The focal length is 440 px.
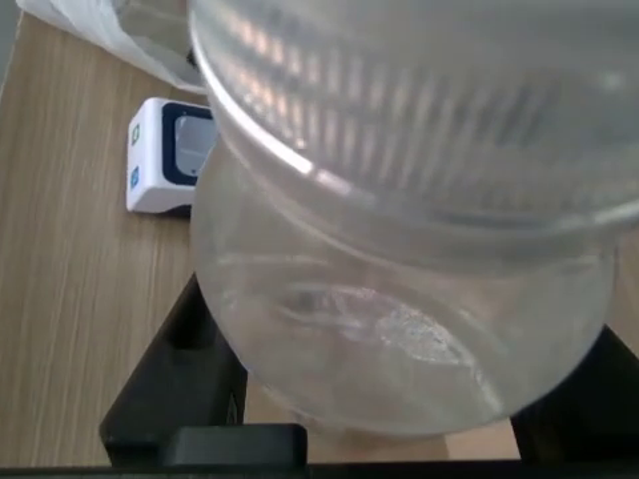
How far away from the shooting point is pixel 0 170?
1.149 feet

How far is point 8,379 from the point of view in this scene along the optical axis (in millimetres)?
304

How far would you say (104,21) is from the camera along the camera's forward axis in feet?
1.274

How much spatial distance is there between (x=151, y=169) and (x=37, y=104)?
0.419 ft

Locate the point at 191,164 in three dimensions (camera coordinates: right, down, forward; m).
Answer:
(-0.114, -0.066, 0.386)

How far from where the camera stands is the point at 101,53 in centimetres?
44.5

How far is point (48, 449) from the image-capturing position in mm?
303

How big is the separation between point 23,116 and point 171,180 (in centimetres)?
14.4

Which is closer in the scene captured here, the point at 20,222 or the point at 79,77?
the point at 20,222

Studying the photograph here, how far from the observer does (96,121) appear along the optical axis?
413 mm

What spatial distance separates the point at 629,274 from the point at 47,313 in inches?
17.65

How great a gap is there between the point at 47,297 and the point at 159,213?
0.120m

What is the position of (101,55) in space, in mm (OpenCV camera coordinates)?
(-223, -189, 444)

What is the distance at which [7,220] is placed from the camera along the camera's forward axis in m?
0.340

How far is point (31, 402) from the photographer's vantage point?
0.307 meters

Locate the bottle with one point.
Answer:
[405,266]

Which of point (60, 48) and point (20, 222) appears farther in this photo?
point (60, 48)
